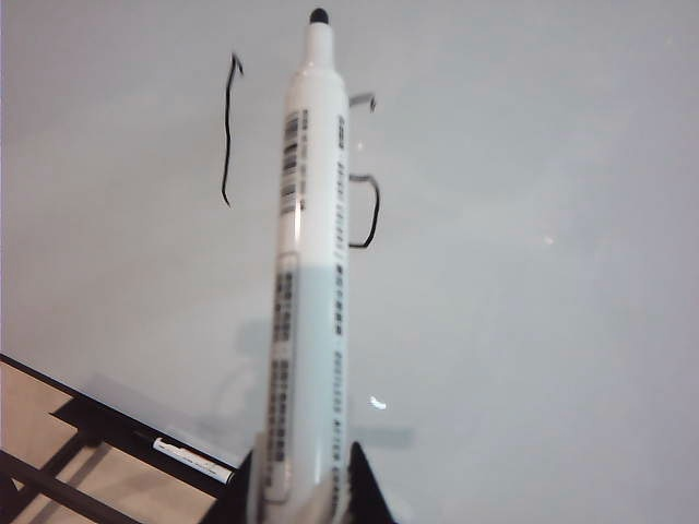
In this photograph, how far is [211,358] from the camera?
0.498 metres

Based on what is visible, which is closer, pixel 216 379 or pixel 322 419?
pixel 322 419

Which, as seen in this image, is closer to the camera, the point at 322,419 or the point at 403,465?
the point at 322,419

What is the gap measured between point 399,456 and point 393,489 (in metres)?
0.054

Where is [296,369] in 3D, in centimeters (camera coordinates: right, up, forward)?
(-1.1, -2.0, 9.3)

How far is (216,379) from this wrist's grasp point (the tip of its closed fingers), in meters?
0.447

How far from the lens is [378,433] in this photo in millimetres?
454

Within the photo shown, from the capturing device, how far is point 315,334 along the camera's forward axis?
95 millimetres

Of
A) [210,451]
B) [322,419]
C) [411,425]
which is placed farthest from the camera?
[210,451]

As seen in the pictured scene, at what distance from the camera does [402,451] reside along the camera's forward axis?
1.489 feet

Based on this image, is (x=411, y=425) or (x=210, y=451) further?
(x=210, y=451)

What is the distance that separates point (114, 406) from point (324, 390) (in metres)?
0.636

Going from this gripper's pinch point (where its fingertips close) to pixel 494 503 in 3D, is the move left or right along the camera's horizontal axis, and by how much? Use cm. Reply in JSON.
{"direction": "right", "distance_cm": 13.2}

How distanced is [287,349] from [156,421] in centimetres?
59.3

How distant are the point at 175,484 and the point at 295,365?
1.939ft

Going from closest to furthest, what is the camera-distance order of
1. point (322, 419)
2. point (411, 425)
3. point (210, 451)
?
point (322, 419)
point (411, 425)
point (210, 451)

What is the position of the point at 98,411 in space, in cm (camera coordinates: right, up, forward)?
(-32.8, -19.2, 63.8)

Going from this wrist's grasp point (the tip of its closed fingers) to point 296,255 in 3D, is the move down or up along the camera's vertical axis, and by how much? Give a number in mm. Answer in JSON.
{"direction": "up", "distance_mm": 38}

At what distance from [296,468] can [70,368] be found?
0.647 m

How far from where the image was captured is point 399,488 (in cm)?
48.6

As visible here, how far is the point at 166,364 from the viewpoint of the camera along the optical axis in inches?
21.06

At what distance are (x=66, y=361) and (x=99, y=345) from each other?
0.289 feet

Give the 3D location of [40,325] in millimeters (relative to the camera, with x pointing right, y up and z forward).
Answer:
(-376, -78, 597)

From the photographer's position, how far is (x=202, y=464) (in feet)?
1.964

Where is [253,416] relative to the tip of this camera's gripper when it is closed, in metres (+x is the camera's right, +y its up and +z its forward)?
(-0.099, -0.128, 0.430)

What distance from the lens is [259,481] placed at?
0.085 m

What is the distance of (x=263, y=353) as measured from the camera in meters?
0.463
